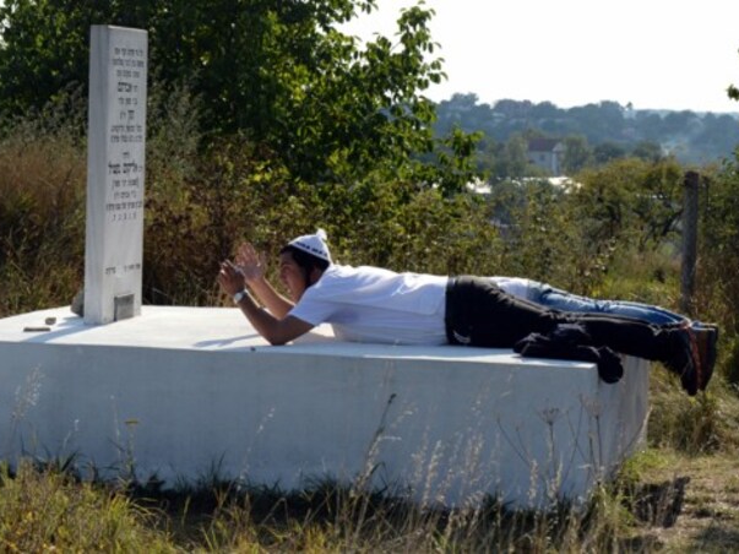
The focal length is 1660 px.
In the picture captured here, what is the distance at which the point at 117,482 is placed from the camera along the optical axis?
23.9 feet

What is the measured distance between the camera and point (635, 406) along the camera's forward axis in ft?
26.8

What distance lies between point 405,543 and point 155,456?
1.72 metres

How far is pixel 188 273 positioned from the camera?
460 inches

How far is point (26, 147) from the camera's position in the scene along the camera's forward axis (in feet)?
42.2

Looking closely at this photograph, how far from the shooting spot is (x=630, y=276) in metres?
17.1

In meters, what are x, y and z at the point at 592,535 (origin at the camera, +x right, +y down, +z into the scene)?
(0.74, 0.86, 5.56)

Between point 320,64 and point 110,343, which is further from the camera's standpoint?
point 320,64

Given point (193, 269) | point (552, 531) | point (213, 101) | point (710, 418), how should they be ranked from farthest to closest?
point (213, 101) → point (193, 269) → point (710, 418) → point (552, 531)

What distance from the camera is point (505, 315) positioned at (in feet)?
24.7

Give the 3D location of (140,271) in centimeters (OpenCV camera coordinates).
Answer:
(-121, -3, 874)

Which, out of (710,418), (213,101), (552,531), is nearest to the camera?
(552,531)

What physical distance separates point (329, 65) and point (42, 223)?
414 inches

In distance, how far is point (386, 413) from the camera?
7171 mm

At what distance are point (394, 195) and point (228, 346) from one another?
8054mm

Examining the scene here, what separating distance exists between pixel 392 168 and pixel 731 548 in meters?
15.4

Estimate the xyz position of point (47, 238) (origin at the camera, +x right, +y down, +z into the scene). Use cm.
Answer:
(-231, -28, 1187)

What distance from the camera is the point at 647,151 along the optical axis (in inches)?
2140

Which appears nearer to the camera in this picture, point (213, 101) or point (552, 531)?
point (552, 531)

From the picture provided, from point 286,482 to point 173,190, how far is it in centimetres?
565

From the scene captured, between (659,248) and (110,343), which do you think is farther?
(659,248)

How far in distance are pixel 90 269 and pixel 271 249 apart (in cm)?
384

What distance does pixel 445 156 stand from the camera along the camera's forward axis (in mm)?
22684
